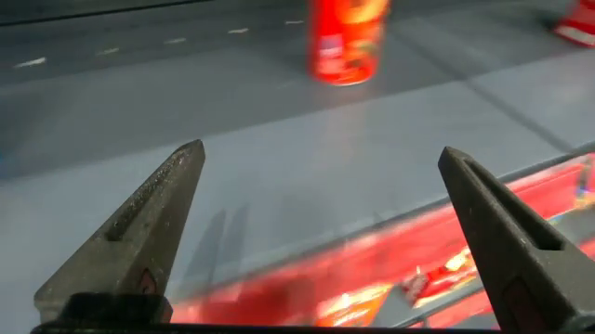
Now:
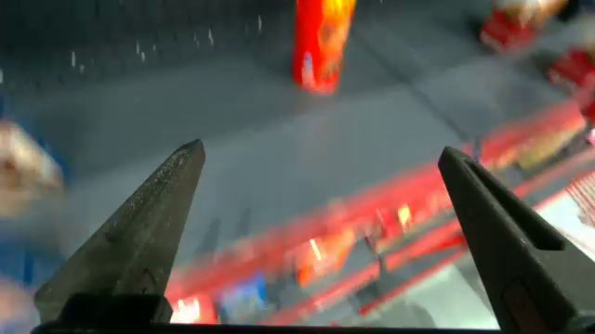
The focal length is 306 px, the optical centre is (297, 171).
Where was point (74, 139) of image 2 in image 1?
[31, 129]
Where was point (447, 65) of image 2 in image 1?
[516, 61]
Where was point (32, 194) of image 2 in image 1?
out of view
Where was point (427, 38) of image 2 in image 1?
[485, 34]
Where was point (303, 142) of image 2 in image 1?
[321, 143]
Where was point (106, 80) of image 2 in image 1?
[91, 69]
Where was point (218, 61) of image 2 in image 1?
[226, 54]
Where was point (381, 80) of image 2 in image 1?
[428, 75]
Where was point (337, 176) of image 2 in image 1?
[366, 189]
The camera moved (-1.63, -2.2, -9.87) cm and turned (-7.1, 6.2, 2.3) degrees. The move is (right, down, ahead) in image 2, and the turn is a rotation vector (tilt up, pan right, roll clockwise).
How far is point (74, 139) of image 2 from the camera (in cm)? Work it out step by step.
Match in image 1: (31, 129)
Lens distortion: small
Without the rotation = (31, 129) rotated by (7.1, -6.2, -2.3) degrees = (-44, 95)
Disparity in x = -44 - 74 = -118 px
Pixels from centre = -44 - 297 = -341 px
Depth = (focal length * move right - pixels from centre * move ahead) / disparity = (306 * (-1.63) - (-341) * (-9.87)) / (-118) = (-498.78 - 3365.67) / (-118) = -3864.45 / (-118) = 32.7 cm
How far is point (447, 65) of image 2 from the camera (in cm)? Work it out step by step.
Match in image 1: (516, 61)
Lens distortion: small
Without the rotation = (516, 61) rotated by (7.1, -6.2, -2.3) degrees = (474, 17)
Disparity in y = 17 - 65 = -48 px
Pixels from centre = 17 - 171 = -154 px
Depth = (focal length * move down - pixels from centre * move ahead) / disparity = (306 * (-2.2) - (-154) * (-9.87)) / (-48) = (-673.2 - 1519.98) / (-48) = -2193.18 / (-48) = 45.7 cm
